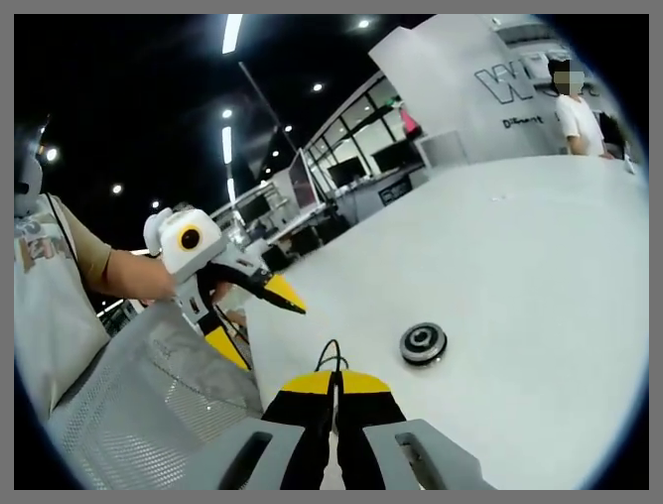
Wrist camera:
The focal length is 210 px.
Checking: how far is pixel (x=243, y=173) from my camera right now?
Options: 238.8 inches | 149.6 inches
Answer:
149.6 inches
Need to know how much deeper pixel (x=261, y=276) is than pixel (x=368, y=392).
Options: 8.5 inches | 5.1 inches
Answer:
5.1 inches
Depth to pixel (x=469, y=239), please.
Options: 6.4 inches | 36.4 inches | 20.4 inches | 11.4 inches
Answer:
11.4 inches
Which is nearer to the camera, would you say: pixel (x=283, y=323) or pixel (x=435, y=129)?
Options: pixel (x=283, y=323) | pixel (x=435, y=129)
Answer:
pixel (x=283, y=323)
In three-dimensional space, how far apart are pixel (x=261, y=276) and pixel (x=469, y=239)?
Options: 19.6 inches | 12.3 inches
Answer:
12.3 inches
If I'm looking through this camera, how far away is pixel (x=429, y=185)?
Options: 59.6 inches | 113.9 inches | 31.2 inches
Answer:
31.2 inches
